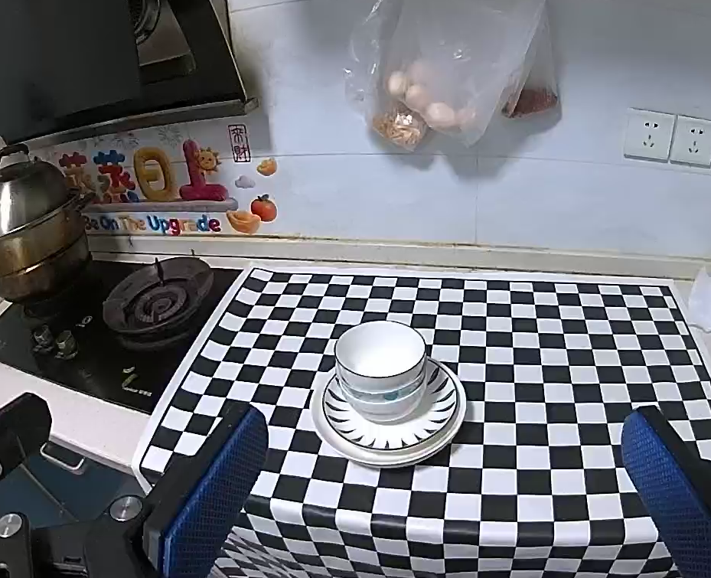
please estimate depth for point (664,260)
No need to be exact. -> ~31 inches
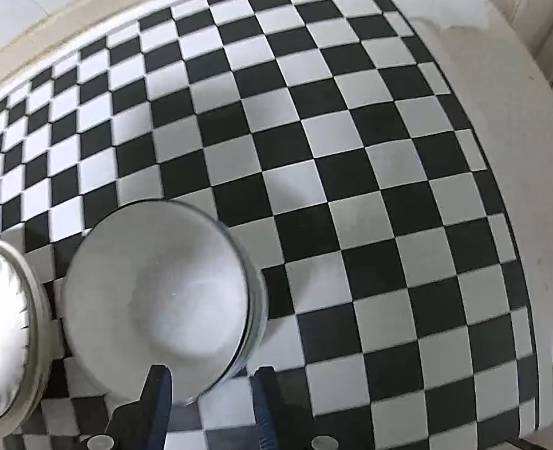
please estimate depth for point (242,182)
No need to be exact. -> ~11 inches
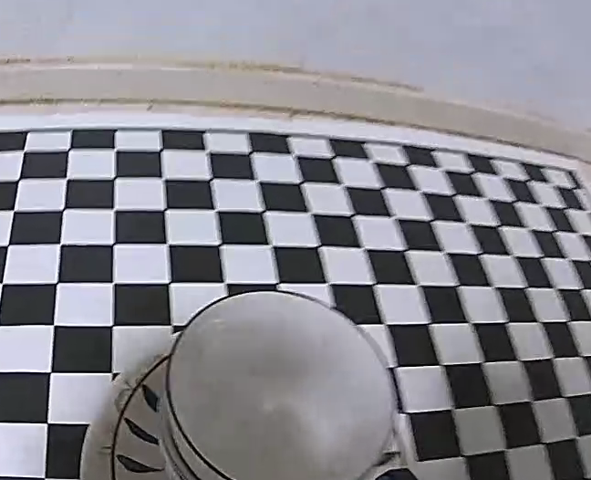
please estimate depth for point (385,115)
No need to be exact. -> ~25 inches
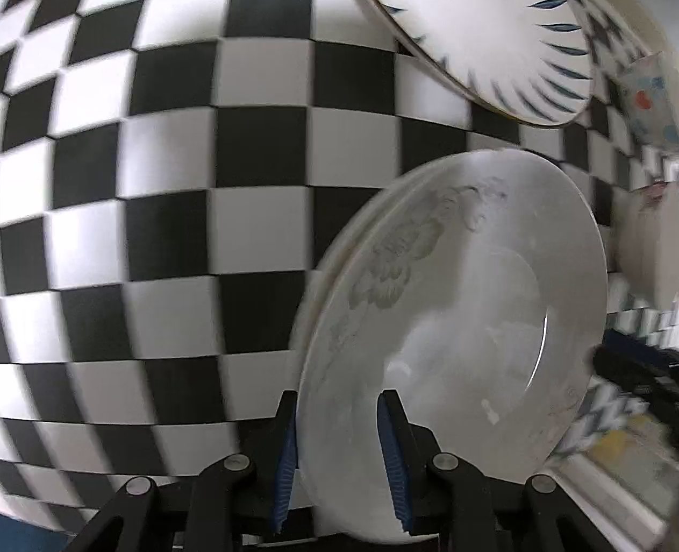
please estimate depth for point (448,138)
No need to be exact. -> ~6 inches
